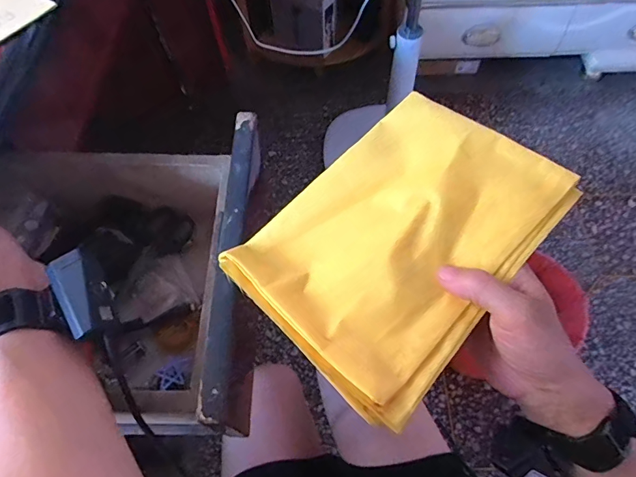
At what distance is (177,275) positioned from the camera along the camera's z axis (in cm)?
47.8

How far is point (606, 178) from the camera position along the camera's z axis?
1.28 m

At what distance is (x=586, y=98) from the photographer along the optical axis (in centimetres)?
152.4

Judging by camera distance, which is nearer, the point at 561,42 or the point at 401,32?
the point at 401,32

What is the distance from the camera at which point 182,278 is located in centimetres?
47.6

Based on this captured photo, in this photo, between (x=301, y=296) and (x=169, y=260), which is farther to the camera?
(x=169, y=260)

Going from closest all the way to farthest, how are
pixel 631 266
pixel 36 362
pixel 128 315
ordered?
1. pixel 36 362
2. pixel 128 315
3. pixel 631 266

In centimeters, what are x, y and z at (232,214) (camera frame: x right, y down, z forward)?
(-7.5, -2.2, 37.1)

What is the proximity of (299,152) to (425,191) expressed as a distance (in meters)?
1.08

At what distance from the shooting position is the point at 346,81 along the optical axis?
1.74 m

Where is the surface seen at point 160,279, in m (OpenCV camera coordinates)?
(-0.176, 0.046, 0.472)

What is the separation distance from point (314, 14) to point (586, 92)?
97.7 centimetres

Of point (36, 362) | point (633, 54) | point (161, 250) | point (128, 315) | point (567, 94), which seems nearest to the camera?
point (36, 362)

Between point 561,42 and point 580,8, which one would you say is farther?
point 561,42

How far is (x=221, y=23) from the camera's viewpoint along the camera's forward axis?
4.371ft

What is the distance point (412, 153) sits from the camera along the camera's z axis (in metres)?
0.35

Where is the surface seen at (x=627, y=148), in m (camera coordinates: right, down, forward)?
(0.951, -0.277, 1.292)

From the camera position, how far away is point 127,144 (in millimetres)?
1224

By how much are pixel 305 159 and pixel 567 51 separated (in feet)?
2.97

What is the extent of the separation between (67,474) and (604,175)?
1488 millimetres

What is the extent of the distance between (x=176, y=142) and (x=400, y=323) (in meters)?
1.11

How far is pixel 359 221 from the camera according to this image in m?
0.33

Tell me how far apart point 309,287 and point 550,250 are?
3.463 feet
